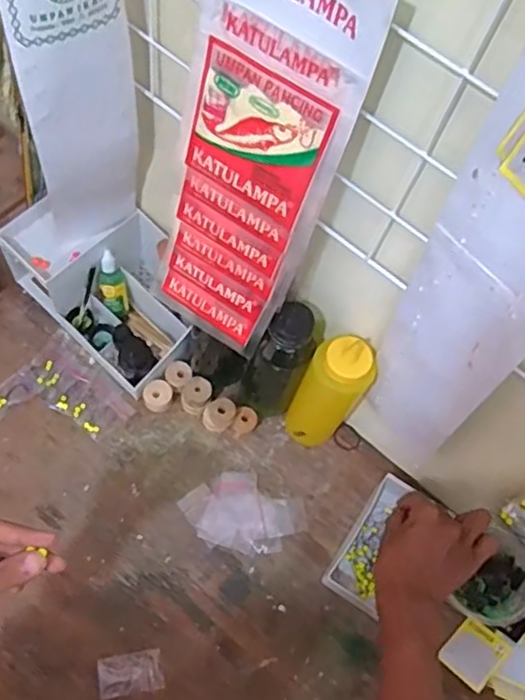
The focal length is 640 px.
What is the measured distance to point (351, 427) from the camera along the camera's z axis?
0.767 metres

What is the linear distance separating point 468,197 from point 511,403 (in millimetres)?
214

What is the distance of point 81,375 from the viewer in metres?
0.744

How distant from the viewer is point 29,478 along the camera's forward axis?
68.6 centimetres

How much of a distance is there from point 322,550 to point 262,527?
2.78 inches

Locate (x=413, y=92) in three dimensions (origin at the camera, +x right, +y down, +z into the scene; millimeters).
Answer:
(87, -152, 409)

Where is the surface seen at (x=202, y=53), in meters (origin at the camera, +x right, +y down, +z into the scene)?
(-0.042, -0.194, 0.439)

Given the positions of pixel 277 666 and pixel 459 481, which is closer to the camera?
pixel 277 666

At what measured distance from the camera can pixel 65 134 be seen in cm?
55.3

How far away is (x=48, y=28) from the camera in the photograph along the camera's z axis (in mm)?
457

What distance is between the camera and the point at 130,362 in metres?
0.715

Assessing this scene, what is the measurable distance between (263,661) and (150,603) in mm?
132

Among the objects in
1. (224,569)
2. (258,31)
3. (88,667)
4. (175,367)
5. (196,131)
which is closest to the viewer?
(258,31)

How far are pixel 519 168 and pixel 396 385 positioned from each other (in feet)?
1.042

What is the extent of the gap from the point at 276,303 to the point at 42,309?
354 millimetres

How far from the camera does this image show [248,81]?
434 mm

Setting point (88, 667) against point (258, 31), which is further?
point (88, 667)

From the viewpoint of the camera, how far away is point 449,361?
0.511 meters

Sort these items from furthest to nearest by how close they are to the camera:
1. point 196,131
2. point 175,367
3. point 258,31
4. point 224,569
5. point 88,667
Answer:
1. point 175,367
2. point 224,569
3. point 88,667
4. point 196,131
5. point 258,31

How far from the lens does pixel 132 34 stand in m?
0.507

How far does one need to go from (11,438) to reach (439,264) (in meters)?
0.504

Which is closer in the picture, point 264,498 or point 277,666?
point 277,666

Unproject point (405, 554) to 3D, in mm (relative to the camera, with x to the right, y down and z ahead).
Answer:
(131, 191, 590)
